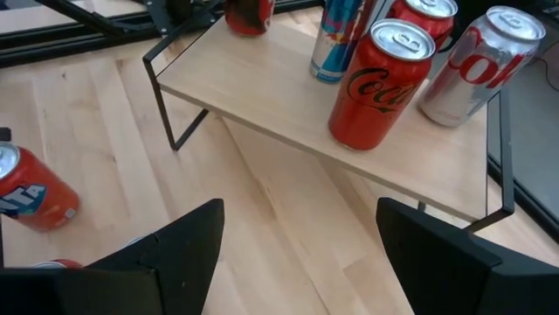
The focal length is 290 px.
For the silver lid near <398, 36> versus the red can near <39, 200> in the camera frame, the vertical direction is up.
To place the silver lid near <398, 36> at the red can near <39, 200>, the robot would have to move it horizontally to the left in the image.
